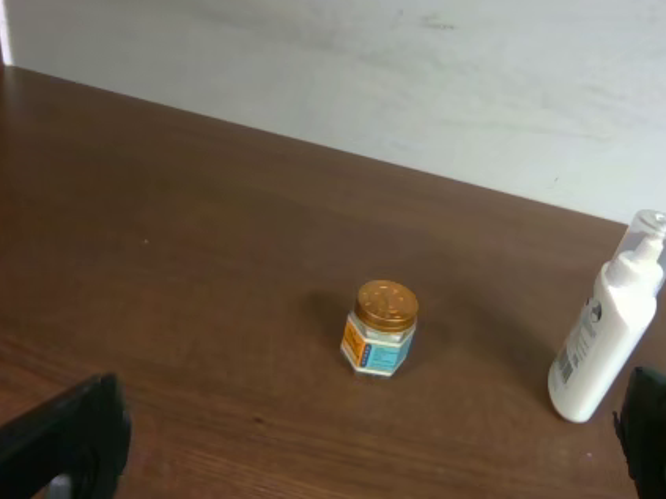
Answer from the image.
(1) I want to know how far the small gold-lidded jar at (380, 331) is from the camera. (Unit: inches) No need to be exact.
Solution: I'd estimate 12 in.
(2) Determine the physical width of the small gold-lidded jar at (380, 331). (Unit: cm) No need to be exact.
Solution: Something like 4 cm.
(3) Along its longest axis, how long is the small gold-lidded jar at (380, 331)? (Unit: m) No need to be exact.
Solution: My estimate is 0.06 m.
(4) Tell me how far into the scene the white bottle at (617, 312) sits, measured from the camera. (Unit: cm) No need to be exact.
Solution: About 28 cm from the camera.
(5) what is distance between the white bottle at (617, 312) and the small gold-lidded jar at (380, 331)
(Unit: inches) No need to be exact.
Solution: Roughly 5 in.
